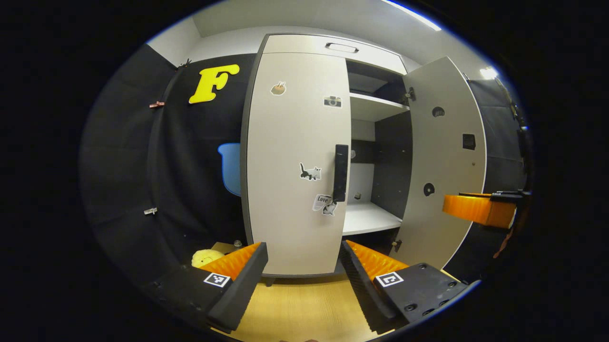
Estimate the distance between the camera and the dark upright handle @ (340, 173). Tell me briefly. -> Depth: 13.1 in.
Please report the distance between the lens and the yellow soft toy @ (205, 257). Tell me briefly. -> 18.0 in or so.
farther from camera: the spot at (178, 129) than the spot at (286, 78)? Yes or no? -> yes
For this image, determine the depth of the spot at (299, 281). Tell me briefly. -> Roughly 19.8 in from the viewpoint.
